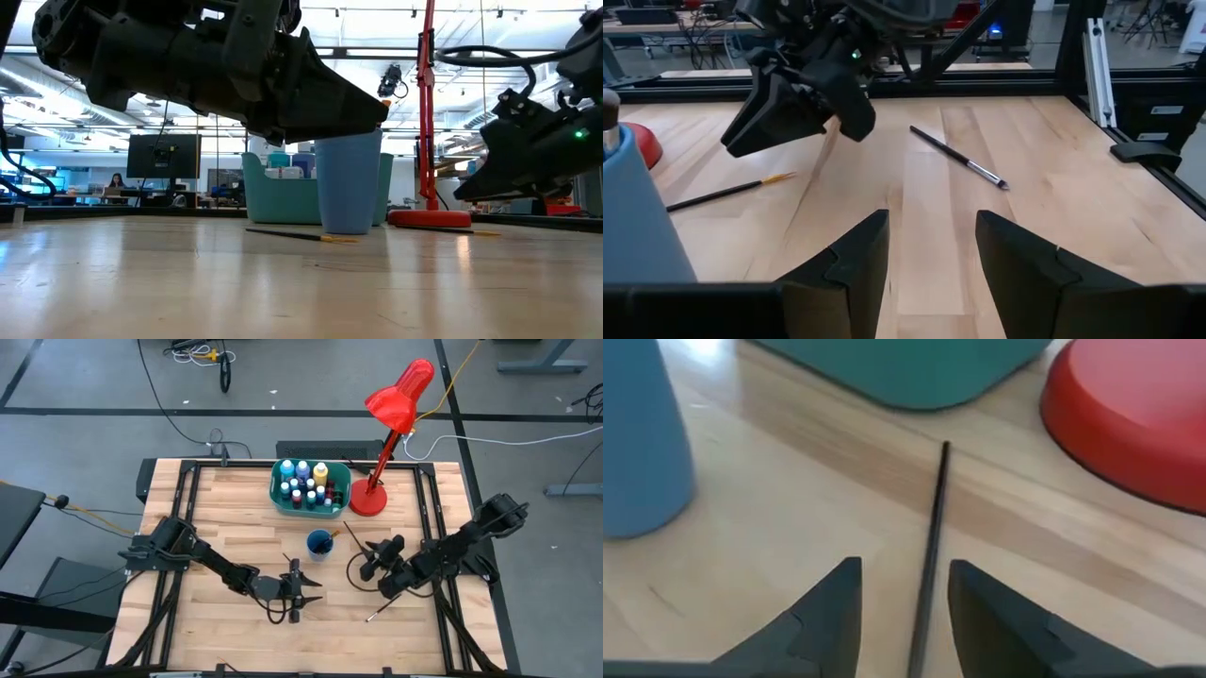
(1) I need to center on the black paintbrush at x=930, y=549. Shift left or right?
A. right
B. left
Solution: A.
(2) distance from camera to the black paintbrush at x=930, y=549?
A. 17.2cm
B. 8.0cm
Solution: A.
